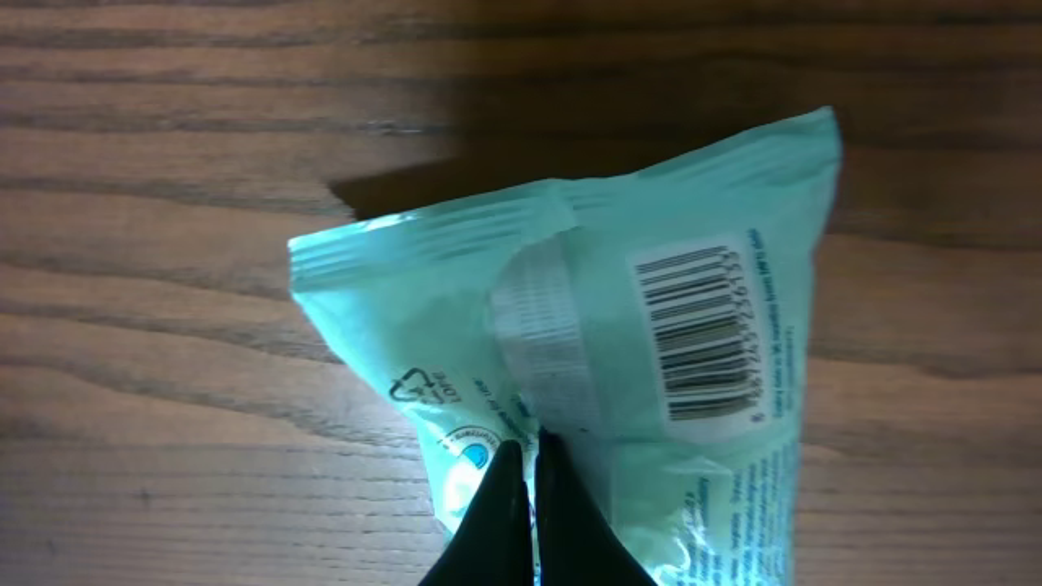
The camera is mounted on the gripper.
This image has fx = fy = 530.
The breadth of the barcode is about 0.017 meters.
